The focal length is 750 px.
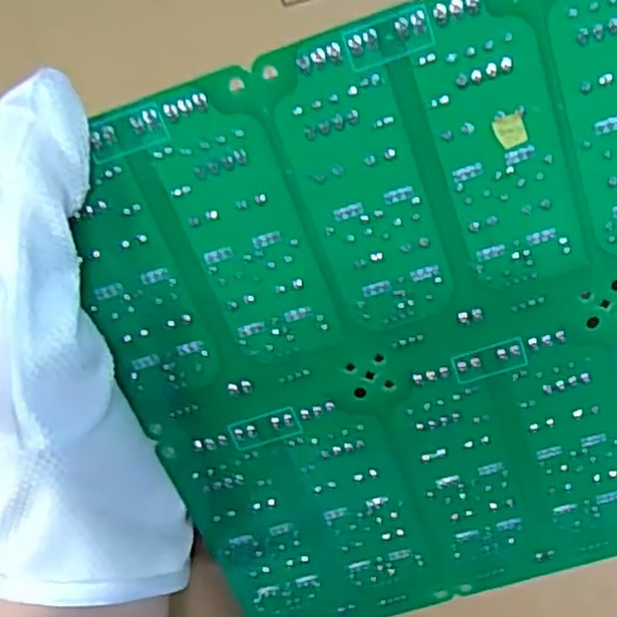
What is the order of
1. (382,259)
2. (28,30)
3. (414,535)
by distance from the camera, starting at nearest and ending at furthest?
1. (382,259)
2. (414,535)
3. (28,30)

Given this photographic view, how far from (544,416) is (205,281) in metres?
0.105

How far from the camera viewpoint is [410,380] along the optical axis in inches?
8.56

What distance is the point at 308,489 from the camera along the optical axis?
0.767ft

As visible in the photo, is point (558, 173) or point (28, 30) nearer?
point (558, 173)

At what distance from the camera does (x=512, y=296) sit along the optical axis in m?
0.205

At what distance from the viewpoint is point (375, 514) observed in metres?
0.234

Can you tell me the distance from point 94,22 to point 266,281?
0.811ft

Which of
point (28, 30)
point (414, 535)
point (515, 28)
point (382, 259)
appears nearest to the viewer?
point (515, 28)

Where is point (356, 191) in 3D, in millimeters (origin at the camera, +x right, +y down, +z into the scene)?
(14, -30, 202)

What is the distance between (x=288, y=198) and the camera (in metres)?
0.205

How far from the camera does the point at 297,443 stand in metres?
0.229

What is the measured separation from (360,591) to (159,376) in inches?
3.84

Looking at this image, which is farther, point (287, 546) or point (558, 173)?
point (287, 546)

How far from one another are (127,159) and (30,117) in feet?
0.076

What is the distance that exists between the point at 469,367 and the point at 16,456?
12.1cm

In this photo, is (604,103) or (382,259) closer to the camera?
(604,103)

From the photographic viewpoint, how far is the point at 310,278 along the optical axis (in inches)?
8.31

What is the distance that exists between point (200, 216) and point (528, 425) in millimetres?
111

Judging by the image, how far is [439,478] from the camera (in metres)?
0.227

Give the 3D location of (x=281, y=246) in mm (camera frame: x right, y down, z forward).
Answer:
(-6, -16, 209)

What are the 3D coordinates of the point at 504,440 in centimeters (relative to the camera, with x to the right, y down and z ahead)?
(6.0, 4.1, 22.0)

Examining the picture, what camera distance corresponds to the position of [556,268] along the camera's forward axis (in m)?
0.201
